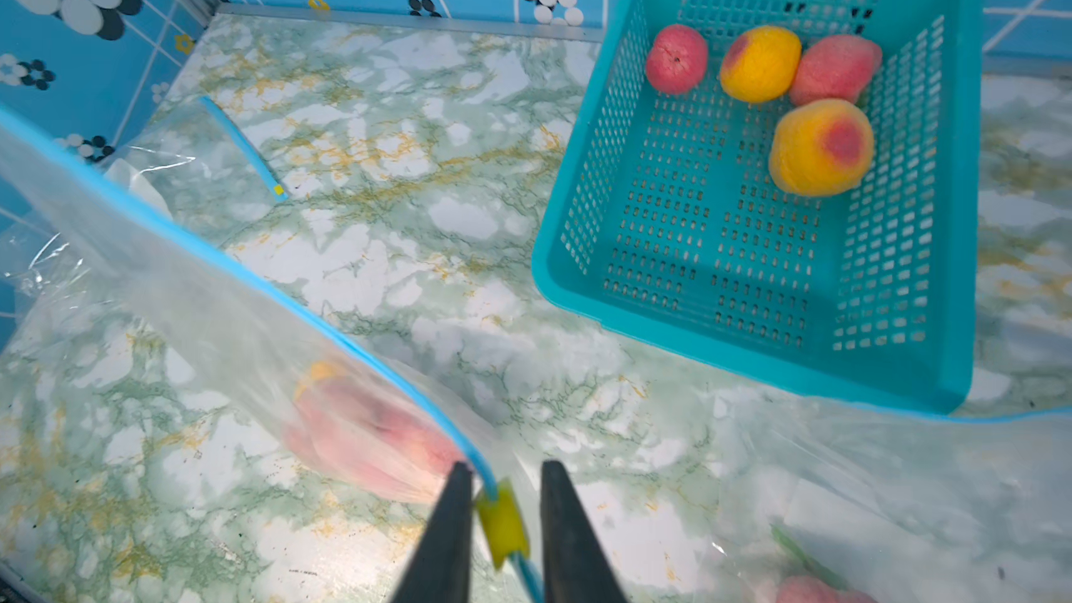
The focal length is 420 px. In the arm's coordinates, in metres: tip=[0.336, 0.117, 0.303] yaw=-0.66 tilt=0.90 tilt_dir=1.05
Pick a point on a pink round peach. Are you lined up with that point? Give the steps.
Pink round peach: pixel (678, 60)
Where the gripper would land if lowered vertically: (497, 486)
Error right in the picture ≈ 0.138 m
Error up in the picture ≈ 0.338 m
Picture right, in the arm's axes = (cos(yaw), sin(yaw)) = (cos(-0.66), sin(-0.66)) = (0.790, -0.613)
Picture up, in the arm's axes = (-sin(yaw), cos(yaw)) = (0.613, 0.790)
Move = error right · picture right + error up · picture up = 0.138 · (0.790, -0.613) + 0.338 · (0.613, 0.790) = (0.316, 0.182) m
Goal = tip + move = (0.336, 0.117) + (0.316, 0.182) = (0.652, 0.299) m
Distance to move = √(0.316² + 0.182²) = 0.365 m
Lined up (within 0.02 m)? 0.365 ≥ 0.02, so no
